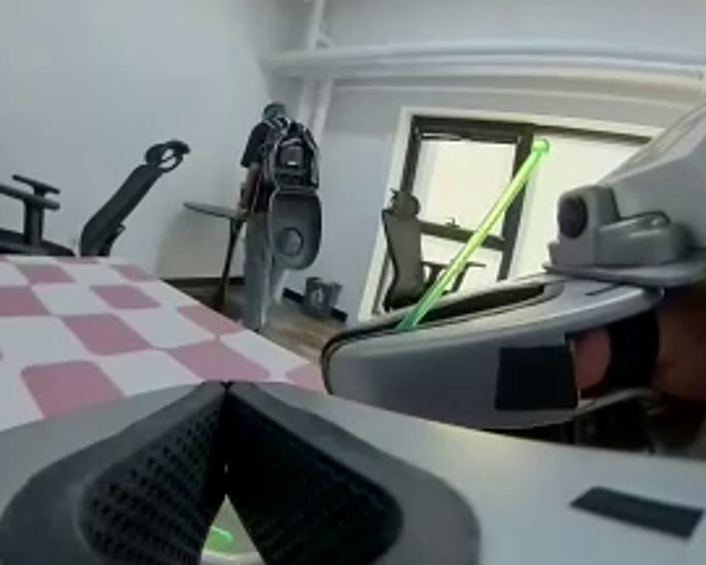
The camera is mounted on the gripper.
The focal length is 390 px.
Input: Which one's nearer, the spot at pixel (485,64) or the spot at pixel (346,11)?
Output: the spot at pixel (485,64)
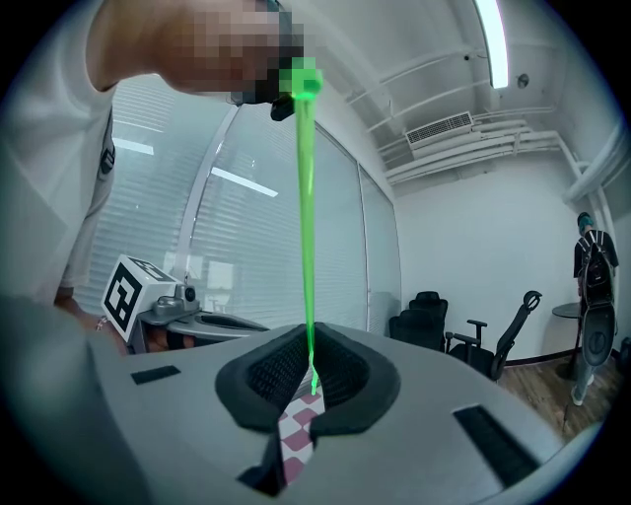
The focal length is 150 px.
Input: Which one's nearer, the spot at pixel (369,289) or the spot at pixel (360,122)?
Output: the spot at pixel (369,289)
